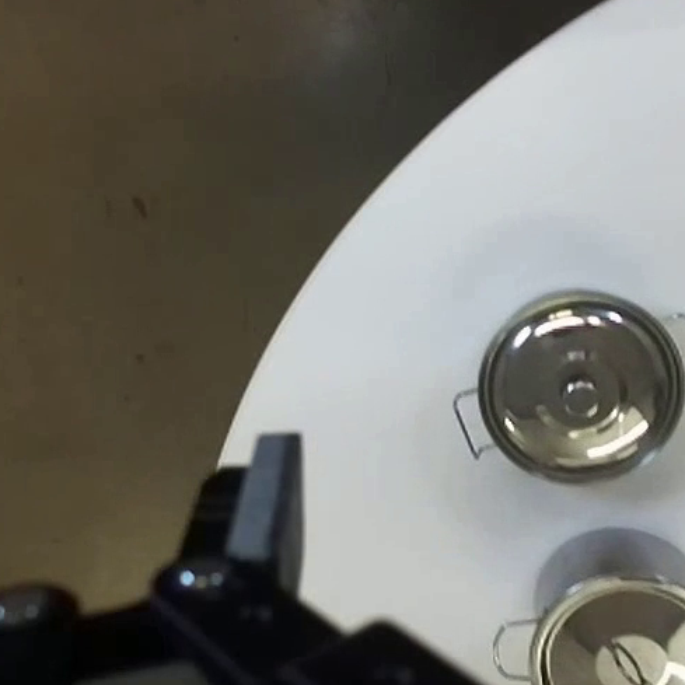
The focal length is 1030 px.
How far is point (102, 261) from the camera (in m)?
1.482
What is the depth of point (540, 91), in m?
0.495
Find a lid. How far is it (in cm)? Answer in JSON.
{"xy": [582, 373], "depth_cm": 47.8}
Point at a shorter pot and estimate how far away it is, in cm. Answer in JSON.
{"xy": [631, 639], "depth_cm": 48.1}
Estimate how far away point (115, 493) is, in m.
1.571
